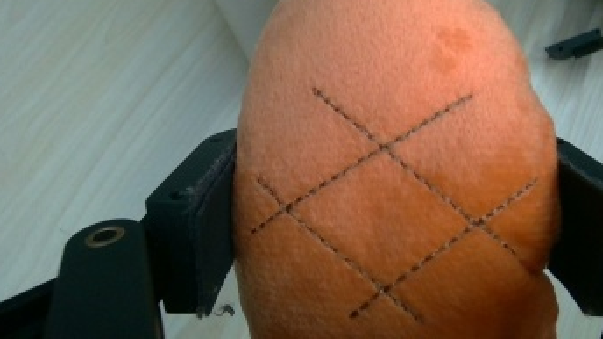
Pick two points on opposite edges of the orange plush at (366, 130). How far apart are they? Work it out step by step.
True span ~ 6.3 cm
Edge pixels: (239, 130), (553, 130)
Span in the image = 553 - 239 = 314 px
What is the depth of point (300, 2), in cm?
8.0
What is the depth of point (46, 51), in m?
0.278
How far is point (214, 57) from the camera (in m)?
0.291
